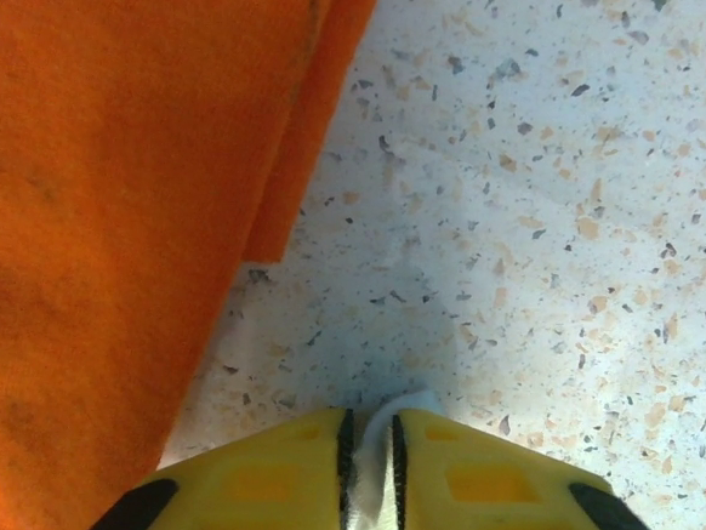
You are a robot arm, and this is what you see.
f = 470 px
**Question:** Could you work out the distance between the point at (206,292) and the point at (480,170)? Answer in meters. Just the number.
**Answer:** 0.053

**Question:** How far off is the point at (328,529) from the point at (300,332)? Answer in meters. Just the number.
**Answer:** 0.037

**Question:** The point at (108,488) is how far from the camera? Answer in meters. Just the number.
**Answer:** 0.076

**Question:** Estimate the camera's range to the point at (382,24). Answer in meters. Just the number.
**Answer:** 0.080

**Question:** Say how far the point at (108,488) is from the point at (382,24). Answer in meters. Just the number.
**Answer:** 0.089

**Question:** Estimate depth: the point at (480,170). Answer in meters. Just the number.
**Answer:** 0.087

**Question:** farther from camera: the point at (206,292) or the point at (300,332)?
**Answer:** point at (300,332)

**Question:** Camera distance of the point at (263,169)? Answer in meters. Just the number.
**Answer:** 0.061

